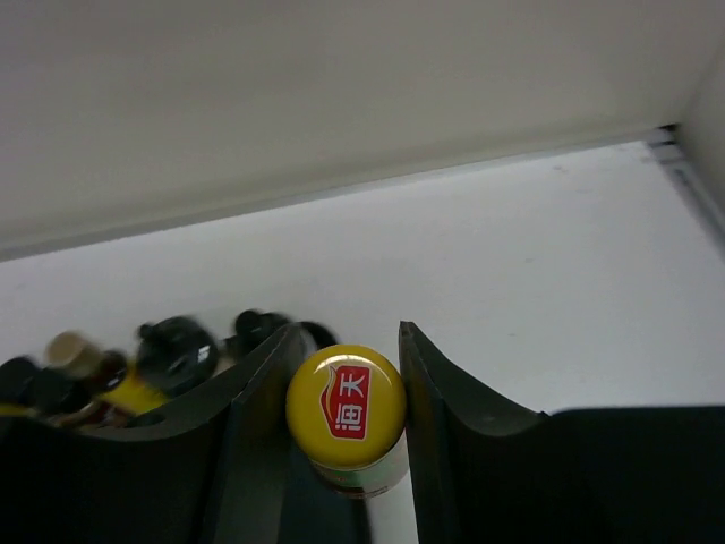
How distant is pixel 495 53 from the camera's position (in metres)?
0.432

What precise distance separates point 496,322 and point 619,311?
119mm

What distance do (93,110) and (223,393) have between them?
1.515 ft

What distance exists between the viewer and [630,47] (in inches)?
17.37

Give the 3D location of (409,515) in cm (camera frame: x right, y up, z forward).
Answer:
(3.7, -19.8, 36.7)

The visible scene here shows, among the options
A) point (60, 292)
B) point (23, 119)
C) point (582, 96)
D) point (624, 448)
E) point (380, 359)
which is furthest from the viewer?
point (60, 292)

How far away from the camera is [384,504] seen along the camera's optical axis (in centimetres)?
37.3

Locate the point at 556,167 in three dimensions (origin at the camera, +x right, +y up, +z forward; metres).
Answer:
(0.235, 0.133, 0.541)

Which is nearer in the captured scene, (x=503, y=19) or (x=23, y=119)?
(x=503, y=19)

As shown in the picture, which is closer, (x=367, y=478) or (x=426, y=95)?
(x=367, y=478)

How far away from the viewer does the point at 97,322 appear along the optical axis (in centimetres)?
50.8

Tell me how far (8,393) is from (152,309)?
0.168 metres

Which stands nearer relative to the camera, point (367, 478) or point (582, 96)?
point (367, 478)

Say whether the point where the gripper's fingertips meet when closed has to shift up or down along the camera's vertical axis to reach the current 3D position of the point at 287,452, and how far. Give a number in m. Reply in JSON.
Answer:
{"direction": "down", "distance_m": 0.028}

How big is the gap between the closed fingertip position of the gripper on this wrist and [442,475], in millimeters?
87

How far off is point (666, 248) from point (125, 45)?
559 mm

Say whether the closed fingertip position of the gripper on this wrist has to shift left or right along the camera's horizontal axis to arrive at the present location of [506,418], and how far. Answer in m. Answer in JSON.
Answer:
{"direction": "right", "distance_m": 0.028}

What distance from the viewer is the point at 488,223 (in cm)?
50.9

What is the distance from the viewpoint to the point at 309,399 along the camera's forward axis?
0.106m

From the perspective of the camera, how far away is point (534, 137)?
537 mm

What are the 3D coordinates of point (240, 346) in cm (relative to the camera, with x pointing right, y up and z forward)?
(-8.8, -5.0, 31.6)

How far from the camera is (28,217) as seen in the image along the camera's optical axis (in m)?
0.561

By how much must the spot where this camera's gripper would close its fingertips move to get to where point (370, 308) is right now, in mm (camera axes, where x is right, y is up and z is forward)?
(12, -15, 323)

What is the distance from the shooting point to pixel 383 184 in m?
0.562

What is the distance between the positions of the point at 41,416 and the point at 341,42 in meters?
0.408

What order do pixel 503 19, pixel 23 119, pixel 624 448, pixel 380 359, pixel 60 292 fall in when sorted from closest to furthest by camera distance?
pixel 624 448 < pixel 380 359 < pixel 503 19 < pixel 23 119 < pixel 60 292

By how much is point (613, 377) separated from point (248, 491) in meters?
0.409
